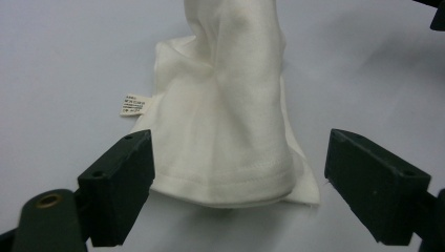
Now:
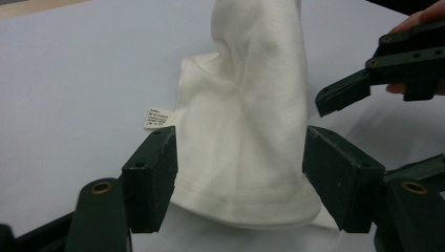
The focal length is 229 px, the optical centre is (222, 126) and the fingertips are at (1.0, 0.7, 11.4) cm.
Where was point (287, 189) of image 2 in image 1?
[260, 166]
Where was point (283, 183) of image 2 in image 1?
[256, 160]
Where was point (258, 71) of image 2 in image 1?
[229, 49]
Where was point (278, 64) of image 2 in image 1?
[248, 40]
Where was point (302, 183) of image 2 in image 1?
[275, 159]
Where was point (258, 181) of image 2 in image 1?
[232, 160]
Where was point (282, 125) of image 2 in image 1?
[253, 101]
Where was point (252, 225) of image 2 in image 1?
[228, 204]
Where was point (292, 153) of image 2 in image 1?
[264, 130]
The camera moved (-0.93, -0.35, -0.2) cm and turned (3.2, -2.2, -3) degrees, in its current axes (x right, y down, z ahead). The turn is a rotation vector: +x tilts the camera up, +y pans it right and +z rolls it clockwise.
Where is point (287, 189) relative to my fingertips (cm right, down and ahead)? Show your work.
Same point in image 1: (260, 166)
Lens distortion: small
With the camera's turn undone = (260, 166) rotated by (-3.2, 2.2, 3) degrees = (267, 182)
Shift in x = 267 − 287 = -20 px
Pixels from centre = 267 − 222 = 45 px
Depth = (focal length × move right − pixels from centre × move ahead) ÷ shift = (229 × (-0.93) − 45 × (-0.2)) ÷ (-20) = (-212.97 − (-9)) ÷ (-20) = -203.97 ÷ (-20) = 10.2 cm
Right of the camera = (x − centre x) × depth ÷ focal length = (287 − 222) × 10.2 ÷ 229 = 2.9 cm
Down from the camera = (y − centre y) × depth ÷ focal length = (189 − 126) × 10.2 ÷ 229 = 2.8 cm
Offset = (right, down, depth) − fingertips = (2.9, 2.8, 10.2) − (1.0, 0.7, 11.4) = (1.9, 2.1, -1.2) cm
Would closing now pinch that exact spot? maybe
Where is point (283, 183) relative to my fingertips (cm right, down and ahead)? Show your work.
Same point in image 1: (256, 160)
Lens distortion: small
With the camera's turn undone = (256, 160) rotated by (-3.2, 2.2, 3) degrees = (263, 175)
Shift in x = 263 − 283 = -20 px
Pixels from centre = 263 − 222 = 41 px
Depth = (focal length × move right − pixels from centre × move ahead) ÷ shift = (229 × (-0.93) − 41 × (-0.2)) ÷ (-20) = (-212.97 − (-8.2)) ÷ (-20) = -204.77 ÷ (-20) = 10.2 cm
Right of the camera = (x − centre x) × depth ÷ focal length = (283 − 222) × 10.2 ÷ 229 = 2.7 cm
Down from the camera = (y − centre y) × depth ÷ focal length = (183 − 126) × 10.2 ÷ 229 = 2.5 cm
Offset = (right, down, depth) − fingertips = (2.7, 2.5, 10.2) − (1.0, 0.7, 11.4) = (1.7, 1.8, -1.2) cm
Would closing now pinch that exact spot? maybe
